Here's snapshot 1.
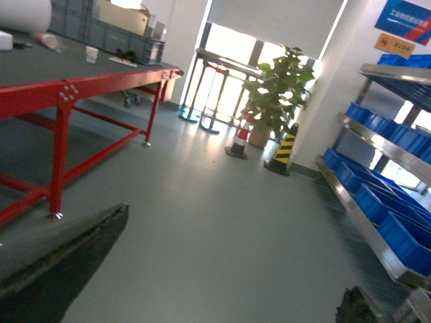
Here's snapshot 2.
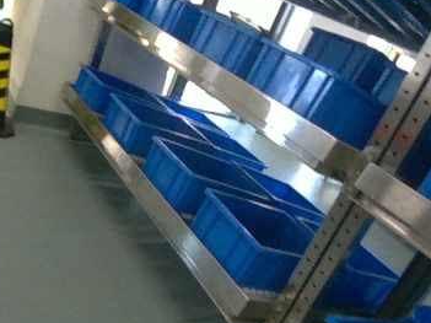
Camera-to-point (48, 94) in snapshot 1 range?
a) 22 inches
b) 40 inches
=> b
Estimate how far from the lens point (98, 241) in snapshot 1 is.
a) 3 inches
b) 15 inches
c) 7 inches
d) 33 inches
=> a
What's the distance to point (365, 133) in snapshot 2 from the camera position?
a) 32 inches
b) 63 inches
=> b
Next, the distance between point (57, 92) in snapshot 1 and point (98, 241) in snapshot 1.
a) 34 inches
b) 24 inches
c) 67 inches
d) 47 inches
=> d
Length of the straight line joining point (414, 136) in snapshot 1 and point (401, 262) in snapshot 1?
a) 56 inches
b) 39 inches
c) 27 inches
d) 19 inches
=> b
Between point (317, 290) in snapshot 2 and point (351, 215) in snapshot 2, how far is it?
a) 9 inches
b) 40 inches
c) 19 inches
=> a
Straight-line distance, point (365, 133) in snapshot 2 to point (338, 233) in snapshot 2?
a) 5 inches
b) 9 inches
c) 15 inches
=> c
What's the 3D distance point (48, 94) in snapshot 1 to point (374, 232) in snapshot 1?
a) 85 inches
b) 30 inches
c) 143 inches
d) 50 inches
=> a
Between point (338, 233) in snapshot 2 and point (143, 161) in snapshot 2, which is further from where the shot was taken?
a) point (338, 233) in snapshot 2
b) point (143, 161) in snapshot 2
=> b
